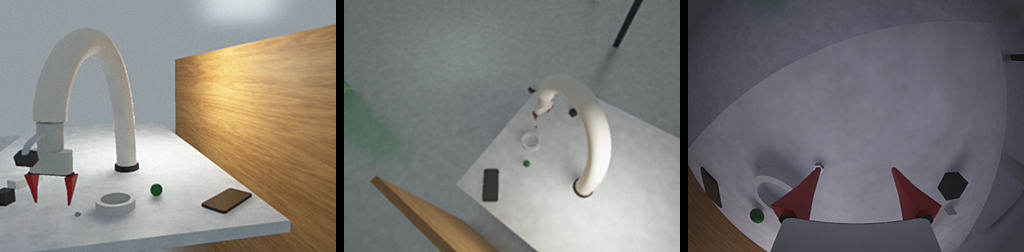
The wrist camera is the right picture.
How do the ball near (x=757, y=216) and the spot at (x=886, y=51) compare, which is closer to the camera?
A) the ball near (x=757, y=216)
B) the spot at (x=886, y=51)
B
I'd like the distance from the camera to the block near (x=953, y=186).
A) 171 mm
B) 367 mm
C) 790 mm
D) 1700 mm
A
Which is nearer to us in this shot, the spot at (x=812, y=152) or the spot at (x=877, y=33)?
A) the spot at (x=812, y=152)
B) the spot at (x=877, y=33)
B
distance from camera to the phone near (x=713, y=186)?
A) 197 mm
B) 121 mm
C) 318 mm
D) 75 mm
A
How far does the nut near (x=819, y=165) lie from the point of view of this shot?
A) 83 mm
B) 40 mm
C) 175 mm
C
how much further is the spot at (x=935, y=127) than the spot at (x=879, y=40) from the cam
A) 54 mm
B) 35 mm
C) 83 mm
B
What distance is the spot at (x=852, y=87) from the camera at?
A) 308 mm
B) 625 mm
C) 75 mm
D) 152 mm
D
